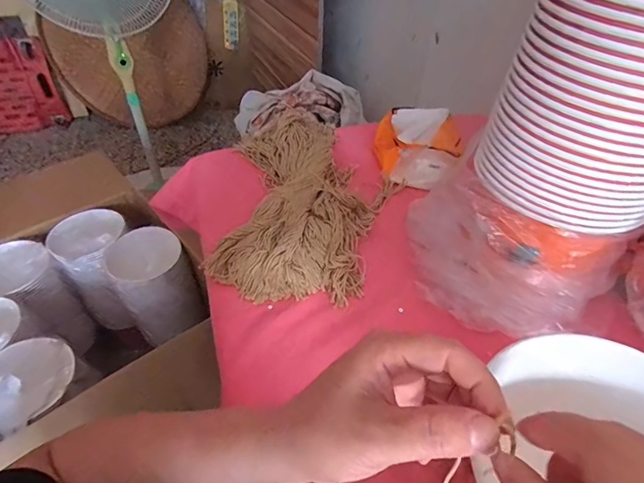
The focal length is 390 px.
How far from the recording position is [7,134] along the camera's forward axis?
6.606 feet

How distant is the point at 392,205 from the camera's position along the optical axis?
560 millimetres

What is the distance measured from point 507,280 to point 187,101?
243.4 centimetres

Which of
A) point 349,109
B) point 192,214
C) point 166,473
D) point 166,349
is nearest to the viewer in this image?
point 166,473

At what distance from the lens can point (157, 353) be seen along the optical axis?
0.729 meters

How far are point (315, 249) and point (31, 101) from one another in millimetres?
2357

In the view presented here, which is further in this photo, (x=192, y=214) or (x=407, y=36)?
(x=407, y=36)

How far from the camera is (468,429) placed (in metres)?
0.167

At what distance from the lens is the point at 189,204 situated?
64.9 centimetres

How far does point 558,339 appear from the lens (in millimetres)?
257

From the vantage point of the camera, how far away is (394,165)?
594mm

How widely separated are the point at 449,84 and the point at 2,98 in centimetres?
221.3

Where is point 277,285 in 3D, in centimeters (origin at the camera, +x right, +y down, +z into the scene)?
(-5.0, 5.0, 44.5)

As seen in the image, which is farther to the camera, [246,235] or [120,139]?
[120,139]

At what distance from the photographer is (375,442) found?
0.570ft

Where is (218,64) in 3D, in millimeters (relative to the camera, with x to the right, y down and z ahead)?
(-548, -943, 2096)

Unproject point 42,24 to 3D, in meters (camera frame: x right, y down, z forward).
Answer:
(-1.394, -1.087, 1.971)

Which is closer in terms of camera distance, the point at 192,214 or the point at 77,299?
the point at 192,214

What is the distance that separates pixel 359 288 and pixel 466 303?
0.115 metres

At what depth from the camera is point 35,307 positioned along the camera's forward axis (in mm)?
894

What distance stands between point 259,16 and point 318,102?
1222mm

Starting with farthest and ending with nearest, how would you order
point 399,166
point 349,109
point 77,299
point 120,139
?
point 120,139
point 349,109
point 77,299
point 399,166

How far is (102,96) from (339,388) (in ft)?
8.494
